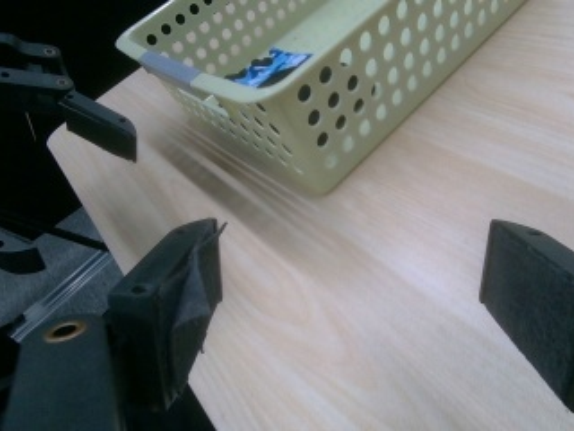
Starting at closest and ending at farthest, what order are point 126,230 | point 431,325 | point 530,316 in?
1. point 530,316
2. point 431,325
3. point 126,230

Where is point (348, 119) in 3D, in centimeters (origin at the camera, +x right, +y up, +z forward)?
(3.5, 5.4, 21.6)

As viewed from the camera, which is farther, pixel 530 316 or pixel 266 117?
pixel 266 117

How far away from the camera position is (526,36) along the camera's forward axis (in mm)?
257

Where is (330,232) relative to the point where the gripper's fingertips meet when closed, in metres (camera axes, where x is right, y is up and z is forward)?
(0.008, -0.003, 0.110)

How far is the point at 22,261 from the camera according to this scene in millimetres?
164

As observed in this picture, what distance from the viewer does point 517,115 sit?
0.219 metres

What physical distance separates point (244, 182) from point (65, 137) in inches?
10.96

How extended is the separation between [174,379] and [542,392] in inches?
5.39

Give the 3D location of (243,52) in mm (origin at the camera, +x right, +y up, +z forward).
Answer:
(-41, 155, 374)

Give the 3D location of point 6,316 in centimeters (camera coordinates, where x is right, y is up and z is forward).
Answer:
(-92.7, -33.6, 135.3)

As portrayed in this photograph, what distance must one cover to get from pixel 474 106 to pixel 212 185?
0.186 metres

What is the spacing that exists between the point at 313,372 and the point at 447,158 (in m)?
0.139

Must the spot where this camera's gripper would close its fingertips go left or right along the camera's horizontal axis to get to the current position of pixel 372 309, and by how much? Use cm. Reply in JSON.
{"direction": "right", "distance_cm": 2.4}

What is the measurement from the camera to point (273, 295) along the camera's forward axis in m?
0.212

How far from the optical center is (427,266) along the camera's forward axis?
18.6 centimetres

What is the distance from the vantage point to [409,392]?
0.512 ft

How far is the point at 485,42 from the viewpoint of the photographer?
270 millimetres

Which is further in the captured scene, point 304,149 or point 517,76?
point 517,76

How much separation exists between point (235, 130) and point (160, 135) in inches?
5.14

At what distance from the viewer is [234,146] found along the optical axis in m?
0.310

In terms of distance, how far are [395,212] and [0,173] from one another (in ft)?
4.295

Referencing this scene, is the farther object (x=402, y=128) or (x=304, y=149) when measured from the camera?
(x=402, y=128)

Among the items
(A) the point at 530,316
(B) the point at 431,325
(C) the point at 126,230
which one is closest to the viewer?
(A) the point at 530,316

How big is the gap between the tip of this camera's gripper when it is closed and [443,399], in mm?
89

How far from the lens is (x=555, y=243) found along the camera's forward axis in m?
0.079

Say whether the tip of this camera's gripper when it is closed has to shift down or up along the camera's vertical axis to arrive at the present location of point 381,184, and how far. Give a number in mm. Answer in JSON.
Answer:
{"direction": "up", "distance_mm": 25}
